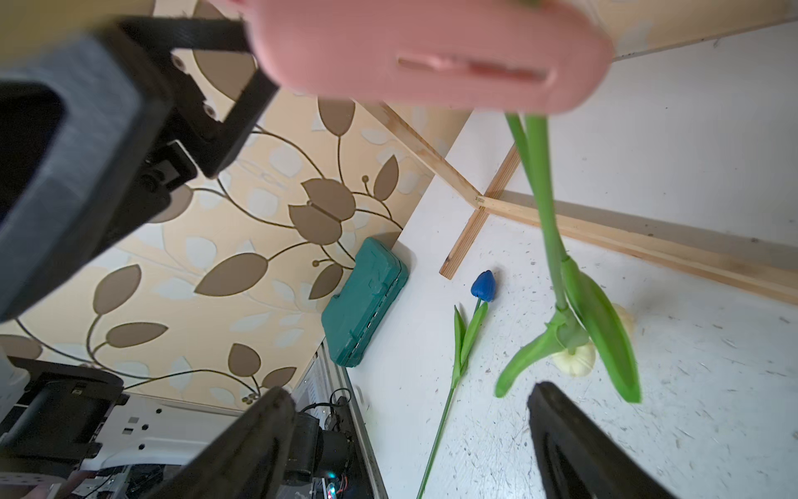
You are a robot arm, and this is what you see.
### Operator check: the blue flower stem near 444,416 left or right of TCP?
Right.

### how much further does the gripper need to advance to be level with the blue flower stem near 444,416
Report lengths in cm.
Approx. 18.7cm.

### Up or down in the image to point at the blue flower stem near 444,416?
Down.

